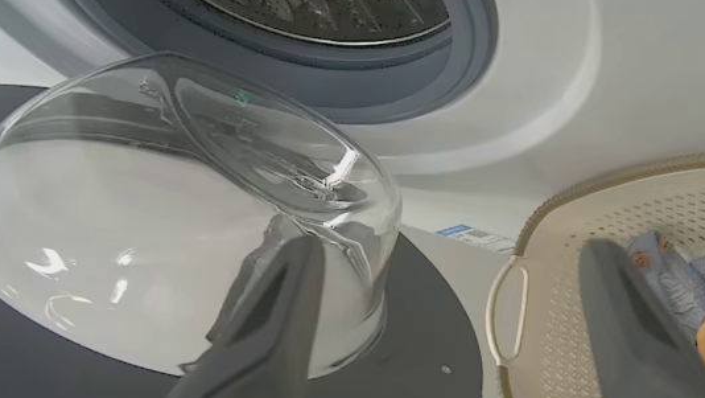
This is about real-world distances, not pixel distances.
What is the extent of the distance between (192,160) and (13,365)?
0.397 ft

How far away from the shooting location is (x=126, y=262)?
1.048 ft

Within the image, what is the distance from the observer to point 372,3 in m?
0.577

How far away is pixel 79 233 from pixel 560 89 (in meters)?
0.333

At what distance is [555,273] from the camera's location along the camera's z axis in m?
0.633

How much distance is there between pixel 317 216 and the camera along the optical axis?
36.2 centimetres

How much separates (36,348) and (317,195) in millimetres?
151

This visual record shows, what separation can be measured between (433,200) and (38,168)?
44.3 centimetres

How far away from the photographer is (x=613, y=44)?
377 mm

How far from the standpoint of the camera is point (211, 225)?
33.5 cm

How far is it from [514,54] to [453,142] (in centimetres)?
15.5

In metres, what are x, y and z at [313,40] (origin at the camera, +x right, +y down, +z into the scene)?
(-0.036, -0.146, 0.600)

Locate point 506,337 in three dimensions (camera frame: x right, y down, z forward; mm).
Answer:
(144, 131, 608)

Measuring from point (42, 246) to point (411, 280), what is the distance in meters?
0.238

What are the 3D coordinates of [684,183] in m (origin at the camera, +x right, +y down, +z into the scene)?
(0.269, -0.012, 0.500)

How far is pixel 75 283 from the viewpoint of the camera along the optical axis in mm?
313

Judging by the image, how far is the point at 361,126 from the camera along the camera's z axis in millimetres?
588

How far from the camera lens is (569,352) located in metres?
0.617
